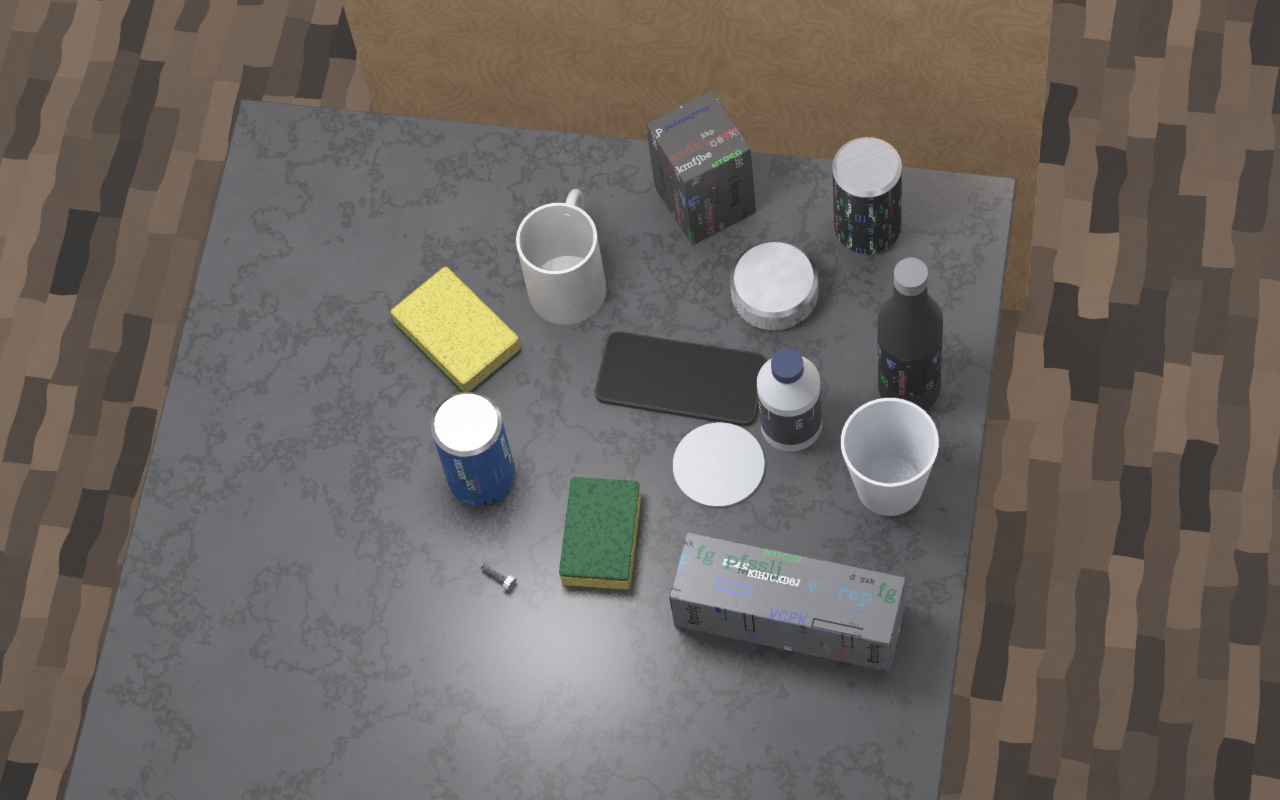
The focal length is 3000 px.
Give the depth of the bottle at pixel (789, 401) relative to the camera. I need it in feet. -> 9.1 ft
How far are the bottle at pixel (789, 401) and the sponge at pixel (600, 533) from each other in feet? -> 0.7 ft
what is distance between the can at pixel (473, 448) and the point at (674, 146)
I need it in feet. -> 1.2 ft
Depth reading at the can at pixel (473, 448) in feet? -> 9.0 ft
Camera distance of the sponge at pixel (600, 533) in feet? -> 9.2 ft
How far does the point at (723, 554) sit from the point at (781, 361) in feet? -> 0.6 ft
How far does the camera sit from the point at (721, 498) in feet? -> 9.3 ft
